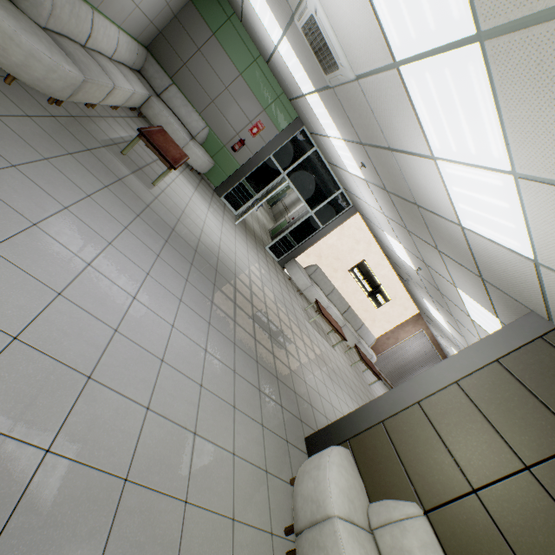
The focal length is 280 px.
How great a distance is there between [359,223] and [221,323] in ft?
24.2

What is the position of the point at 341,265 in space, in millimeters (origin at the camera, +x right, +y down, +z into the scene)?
(2426, -446, 10562)

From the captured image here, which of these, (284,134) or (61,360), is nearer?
(61,360)

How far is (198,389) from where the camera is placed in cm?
276

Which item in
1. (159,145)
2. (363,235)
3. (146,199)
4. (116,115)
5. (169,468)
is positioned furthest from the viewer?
(363,235)

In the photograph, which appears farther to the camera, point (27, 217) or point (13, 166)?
point (13, 166)

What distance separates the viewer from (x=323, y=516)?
2400 millimetres

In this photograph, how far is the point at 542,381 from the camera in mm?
2783

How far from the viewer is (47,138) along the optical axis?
321 centimetres

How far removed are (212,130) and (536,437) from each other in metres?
8.81

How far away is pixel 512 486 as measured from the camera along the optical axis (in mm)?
2443

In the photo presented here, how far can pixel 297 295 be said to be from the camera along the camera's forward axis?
379 inches

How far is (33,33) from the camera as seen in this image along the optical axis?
3064 mm

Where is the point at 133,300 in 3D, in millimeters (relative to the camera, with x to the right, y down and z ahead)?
(-1439, 229, 2766)

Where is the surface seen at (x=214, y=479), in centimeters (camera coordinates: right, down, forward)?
(-52, 166, 229)

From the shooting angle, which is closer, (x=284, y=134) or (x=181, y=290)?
(x=181, y=290)

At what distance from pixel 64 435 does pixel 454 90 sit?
3530mm

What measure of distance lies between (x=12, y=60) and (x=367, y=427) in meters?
5.87

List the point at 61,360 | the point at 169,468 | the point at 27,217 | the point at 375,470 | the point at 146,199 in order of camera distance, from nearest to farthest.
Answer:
the point at 61,360 → the point at 169,468 → the point at 27,217 → the point at 375,470 → the point at 146,199

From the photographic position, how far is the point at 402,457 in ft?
10.1

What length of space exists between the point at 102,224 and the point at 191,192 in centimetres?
373

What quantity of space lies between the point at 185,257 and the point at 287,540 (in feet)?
11.6

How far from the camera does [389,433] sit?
3.33 m
